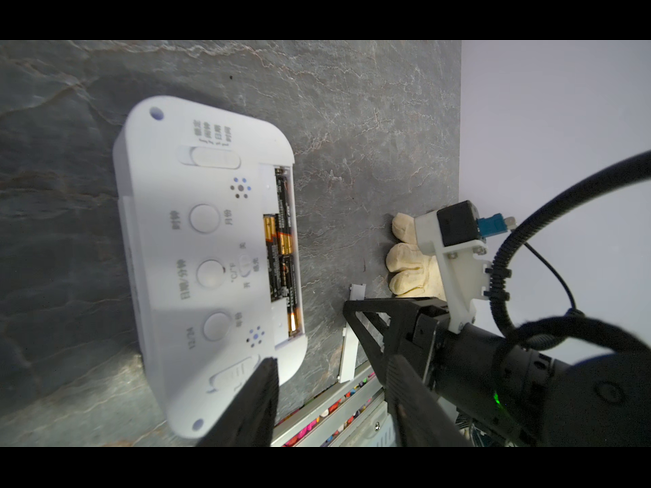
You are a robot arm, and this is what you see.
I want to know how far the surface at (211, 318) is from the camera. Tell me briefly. Somewhere near 4 inches.
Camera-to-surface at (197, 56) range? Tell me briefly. Roughly 5 inches.
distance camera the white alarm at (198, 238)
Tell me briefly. Depth: 4 inches.
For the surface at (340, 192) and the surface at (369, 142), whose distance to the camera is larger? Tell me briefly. The surface at (369, 142), I'd say.
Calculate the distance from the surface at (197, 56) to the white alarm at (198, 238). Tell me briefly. About 4 inches, straight-line.
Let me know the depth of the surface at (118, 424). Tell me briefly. Its depth is about 4 inches.
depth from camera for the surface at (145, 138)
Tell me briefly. The depth is 3 inches.
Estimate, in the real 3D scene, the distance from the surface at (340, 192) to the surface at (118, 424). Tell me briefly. ~8 inches
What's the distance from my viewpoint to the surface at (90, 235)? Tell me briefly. 4 inches.
